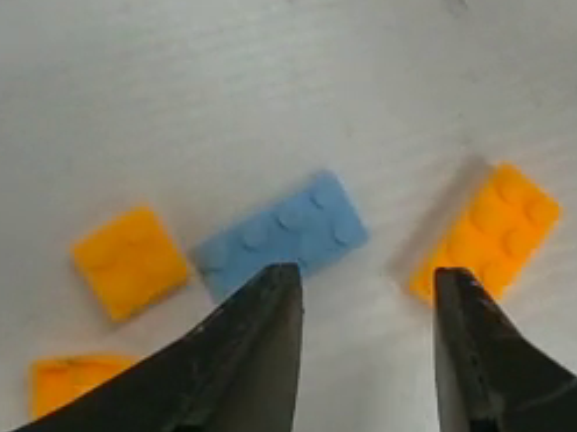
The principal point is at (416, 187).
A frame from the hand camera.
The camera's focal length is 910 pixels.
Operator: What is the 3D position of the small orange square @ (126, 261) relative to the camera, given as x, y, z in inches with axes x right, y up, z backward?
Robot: (-2.0, -0.5, -6.5)
